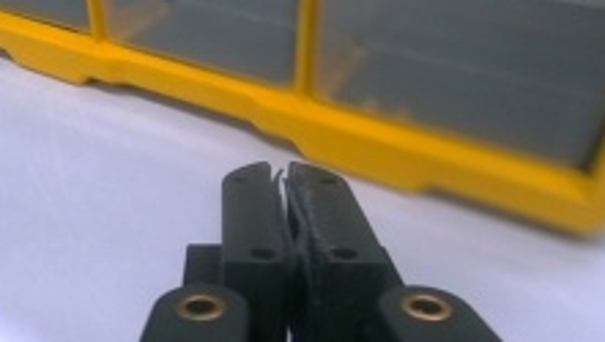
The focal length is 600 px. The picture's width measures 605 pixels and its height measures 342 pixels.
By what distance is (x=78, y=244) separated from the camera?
0.225 m

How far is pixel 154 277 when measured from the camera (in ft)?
0.702

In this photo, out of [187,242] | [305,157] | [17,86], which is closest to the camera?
[187,242]

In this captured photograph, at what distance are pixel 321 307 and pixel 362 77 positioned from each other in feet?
0.588

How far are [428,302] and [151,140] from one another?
22.7 cm

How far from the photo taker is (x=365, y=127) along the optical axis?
25.6cm

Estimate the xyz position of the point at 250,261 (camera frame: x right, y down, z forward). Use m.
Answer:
(-0.008, 0.013, 0.084)

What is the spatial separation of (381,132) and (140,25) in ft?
0.432

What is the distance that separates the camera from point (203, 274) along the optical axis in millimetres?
92

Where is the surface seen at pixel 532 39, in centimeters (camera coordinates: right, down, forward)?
(7.7, -4.4, 21.5)

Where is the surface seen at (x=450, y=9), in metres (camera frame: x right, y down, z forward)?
(0.051, -0.057, 0.222)

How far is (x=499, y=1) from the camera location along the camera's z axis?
21.2 centimetres

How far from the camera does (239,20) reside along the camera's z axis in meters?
0.264

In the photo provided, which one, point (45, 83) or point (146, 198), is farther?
point (45, 83)

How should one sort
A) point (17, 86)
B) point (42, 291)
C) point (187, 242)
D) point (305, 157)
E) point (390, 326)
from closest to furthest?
point (390, 326)
point (42, 291)
point (187, 242)
point (305, 157)
point (17, 86)

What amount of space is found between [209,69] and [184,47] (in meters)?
0.016

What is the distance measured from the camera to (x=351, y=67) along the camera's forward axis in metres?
0.251

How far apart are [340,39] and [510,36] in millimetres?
64

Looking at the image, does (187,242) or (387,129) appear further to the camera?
(387,129)

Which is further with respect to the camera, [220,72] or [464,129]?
[220,72]

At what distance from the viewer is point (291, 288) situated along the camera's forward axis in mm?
91

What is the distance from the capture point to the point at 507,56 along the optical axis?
222mm
